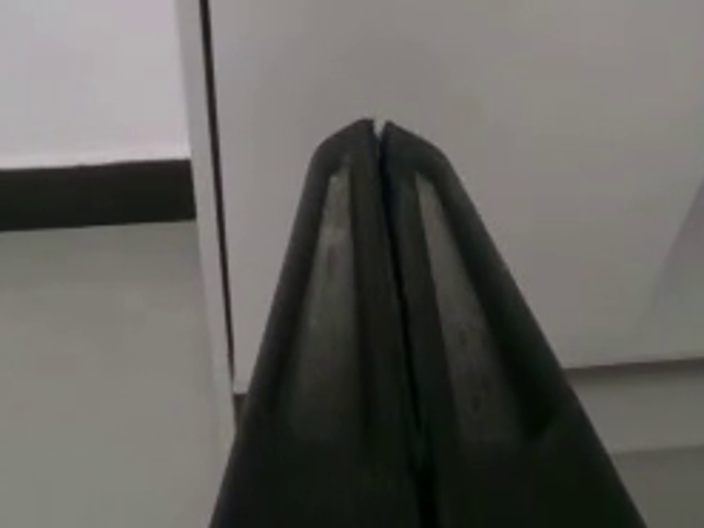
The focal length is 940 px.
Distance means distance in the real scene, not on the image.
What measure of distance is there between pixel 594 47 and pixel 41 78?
1.544 feet

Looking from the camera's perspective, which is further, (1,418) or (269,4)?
(1,418)

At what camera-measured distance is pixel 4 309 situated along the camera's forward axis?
781 millimetres

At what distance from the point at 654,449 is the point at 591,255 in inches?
11.43

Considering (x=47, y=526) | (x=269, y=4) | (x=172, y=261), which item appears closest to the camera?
(x=269, y=4)

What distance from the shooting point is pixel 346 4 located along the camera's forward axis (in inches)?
14.78

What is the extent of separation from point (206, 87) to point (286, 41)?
0.136 ft

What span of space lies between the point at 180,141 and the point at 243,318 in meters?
0.304

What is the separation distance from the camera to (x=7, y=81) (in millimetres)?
713

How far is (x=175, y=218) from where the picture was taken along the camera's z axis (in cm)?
83.7

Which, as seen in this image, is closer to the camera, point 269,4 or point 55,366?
point 269,4

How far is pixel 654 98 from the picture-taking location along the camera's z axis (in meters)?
0.446

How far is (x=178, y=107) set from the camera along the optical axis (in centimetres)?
75.2

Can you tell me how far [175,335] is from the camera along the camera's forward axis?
0.782 metres

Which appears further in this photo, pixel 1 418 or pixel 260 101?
pixel 1 418

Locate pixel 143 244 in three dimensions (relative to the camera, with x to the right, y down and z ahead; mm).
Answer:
(-189, -19, 824)

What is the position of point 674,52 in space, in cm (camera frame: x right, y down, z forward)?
(14.5, -9.7, 42.5)

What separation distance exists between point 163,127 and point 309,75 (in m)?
0.389

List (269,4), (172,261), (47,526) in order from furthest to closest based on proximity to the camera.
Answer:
(172,261), (47,526), (269,4)

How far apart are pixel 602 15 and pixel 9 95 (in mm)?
504

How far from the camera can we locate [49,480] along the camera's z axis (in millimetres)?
710

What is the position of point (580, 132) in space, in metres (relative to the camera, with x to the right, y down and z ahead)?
(0.109, -0.065, 0.456)

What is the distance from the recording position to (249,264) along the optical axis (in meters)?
0.494
